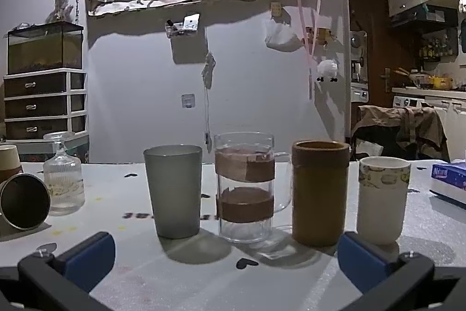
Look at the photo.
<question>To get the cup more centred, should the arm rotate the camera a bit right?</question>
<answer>yes</answer>
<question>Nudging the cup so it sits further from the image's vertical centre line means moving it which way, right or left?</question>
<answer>right</answer>
